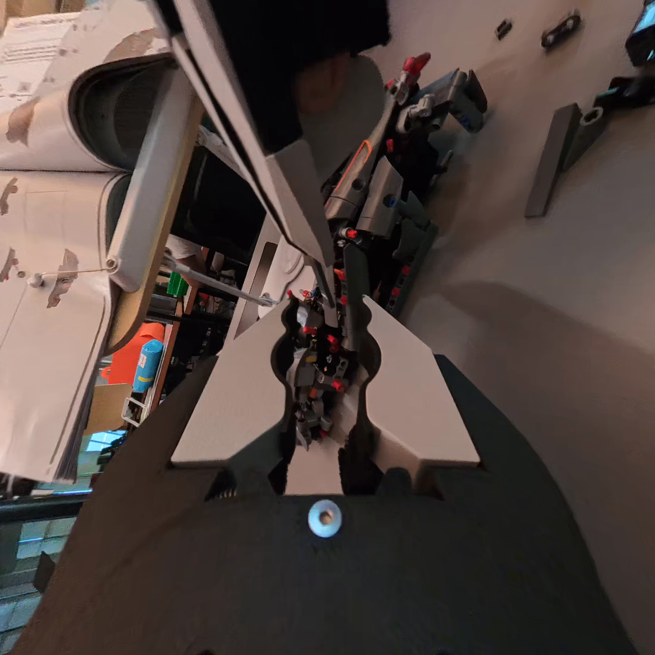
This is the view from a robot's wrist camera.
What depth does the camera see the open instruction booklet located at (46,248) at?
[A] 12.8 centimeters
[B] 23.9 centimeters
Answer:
B
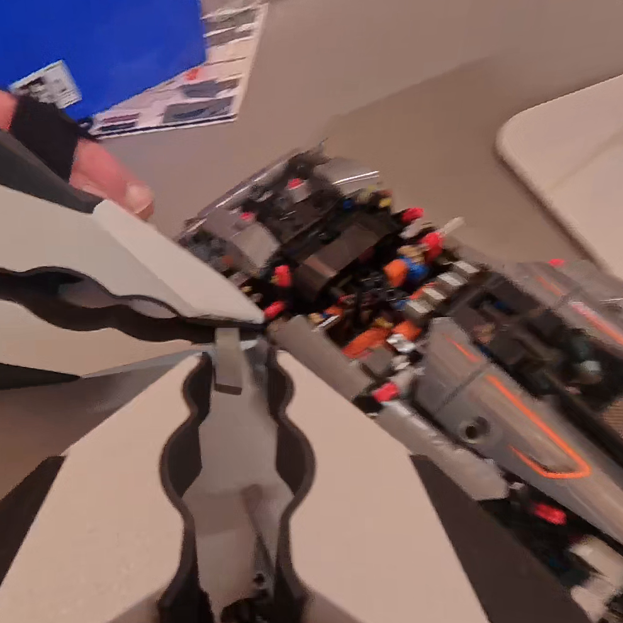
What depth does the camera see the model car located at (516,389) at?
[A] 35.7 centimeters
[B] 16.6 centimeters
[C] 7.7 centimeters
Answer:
B
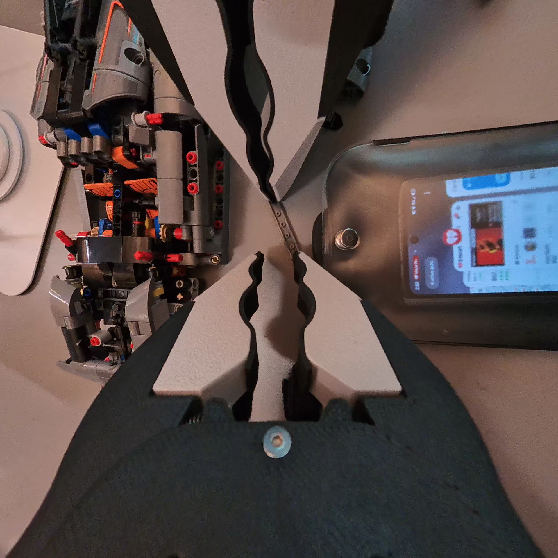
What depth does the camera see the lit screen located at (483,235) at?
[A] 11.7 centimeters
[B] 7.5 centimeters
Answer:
A
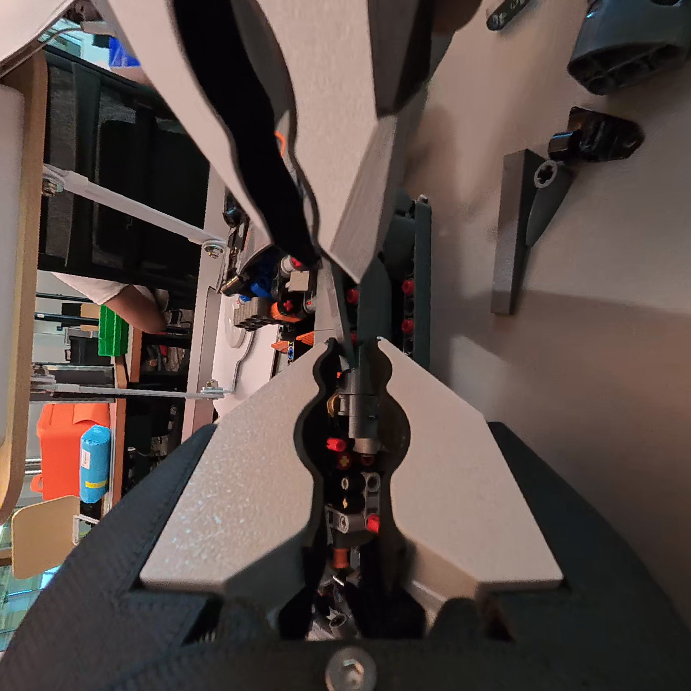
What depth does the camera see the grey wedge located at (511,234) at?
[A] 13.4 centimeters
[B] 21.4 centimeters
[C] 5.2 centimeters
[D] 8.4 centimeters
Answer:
A
